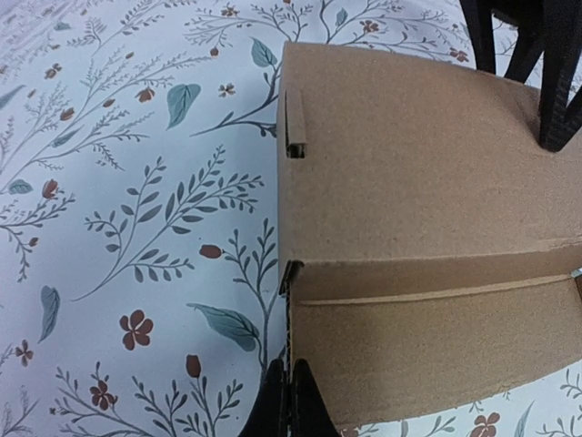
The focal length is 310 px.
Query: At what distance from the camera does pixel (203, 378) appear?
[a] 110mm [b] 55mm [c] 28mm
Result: a
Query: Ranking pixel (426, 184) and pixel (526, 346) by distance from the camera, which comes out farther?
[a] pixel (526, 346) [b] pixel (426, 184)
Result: a
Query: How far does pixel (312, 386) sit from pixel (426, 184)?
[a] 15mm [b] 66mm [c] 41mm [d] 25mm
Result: b
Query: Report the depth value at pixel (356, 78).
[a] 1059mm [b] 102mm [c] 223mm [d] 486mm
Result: b
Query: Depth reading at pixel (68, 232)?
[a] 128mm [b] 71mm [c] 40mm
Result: a
